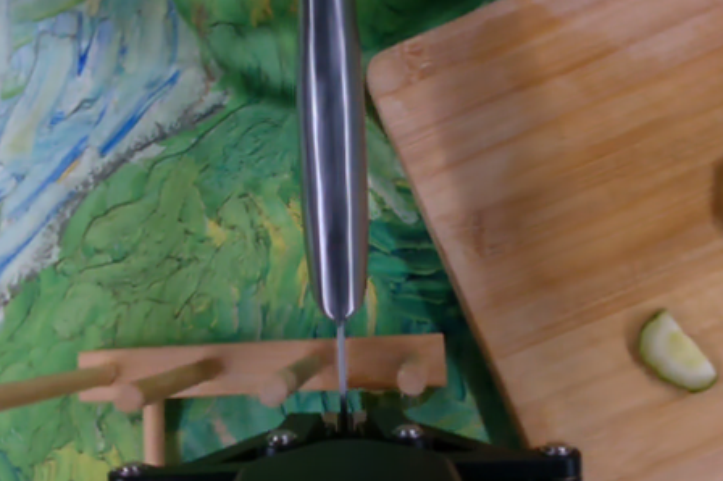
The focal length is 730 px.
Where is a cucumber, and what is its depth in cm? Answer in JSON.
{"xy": [670, 352], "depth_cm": 29.2}
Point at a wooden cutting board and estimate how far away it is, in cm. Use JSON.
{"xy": [568, 105], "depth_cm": 30.6}
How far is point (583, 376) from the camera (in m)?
0.296
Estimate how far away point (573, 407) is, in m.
0.295
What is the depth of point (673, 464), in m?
0.289
